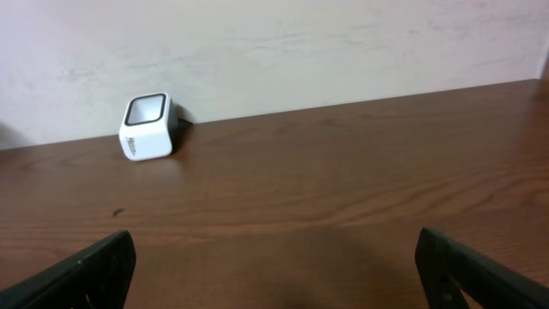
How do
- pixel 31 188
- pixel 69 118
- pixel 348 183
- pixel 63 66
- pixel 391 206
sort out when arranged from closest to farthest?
pixel 391 206, pixel 348 183, pixel 31 188, pixel 63 66, pixel 69 118

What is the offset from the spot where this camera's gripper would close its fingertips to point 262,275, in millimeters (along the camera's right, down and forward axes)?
(-9, 85, 177)

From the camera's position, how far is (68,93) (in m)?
0.586

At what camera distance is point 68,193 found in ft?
1.495

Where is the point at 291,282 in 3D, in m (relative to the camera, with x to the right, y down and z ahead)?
(0.018, 0.122, 0.260)

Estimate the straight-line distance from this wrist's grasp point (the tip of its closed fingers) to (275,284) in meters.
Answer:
0.189

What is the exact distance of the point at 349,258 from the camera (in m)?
0.272

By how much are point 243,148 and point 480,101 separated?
44.4 cm

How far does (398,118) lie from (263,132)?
247 millimetres

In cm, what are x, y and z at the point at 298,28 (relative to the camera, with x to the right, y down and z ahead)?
(4.9, -23.2, 51.7)

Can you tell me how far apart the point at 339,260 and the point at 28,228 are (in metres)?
0.429

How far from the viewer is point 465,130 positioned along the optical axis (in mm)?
433

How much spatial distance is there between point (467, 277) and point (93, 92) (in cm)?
68.8

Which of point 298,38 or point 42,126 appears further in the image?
point 42,126

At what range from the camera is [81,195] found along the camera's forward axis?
44.5 centimetres

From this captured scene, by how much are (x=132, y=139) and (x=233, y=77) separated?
22.6 cm

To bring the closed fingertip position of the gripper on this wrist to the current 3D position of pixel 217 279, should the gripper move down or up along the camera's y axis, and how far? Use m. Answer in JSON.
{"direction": "down", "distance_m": 0.090}

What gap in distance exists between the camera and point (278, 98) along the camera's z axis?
1.927 ft

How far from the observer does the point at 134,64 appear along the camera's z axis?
55.4 cm

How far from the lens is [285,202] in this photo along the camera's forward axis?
14.08 inches

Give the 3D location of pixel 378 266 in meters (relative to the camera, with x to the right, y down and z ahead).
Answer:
(0.100, 0.106, 0.260)

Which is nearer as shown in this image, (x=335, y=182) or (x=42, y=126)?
(x=335, y=182)

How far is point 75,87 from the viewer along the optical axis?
578 mm

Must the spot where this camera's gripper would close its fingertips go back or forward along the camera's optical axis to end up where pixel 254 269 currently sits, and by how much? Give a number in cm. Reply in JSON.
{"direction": "forward", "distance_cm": 18.4}

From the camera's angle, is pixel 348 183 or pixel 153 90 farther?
pixel 153 90

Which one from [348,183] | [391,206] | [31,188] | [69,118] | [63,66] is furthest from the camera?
[69,118]

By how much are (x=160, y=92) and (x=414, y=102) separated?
1.697ft
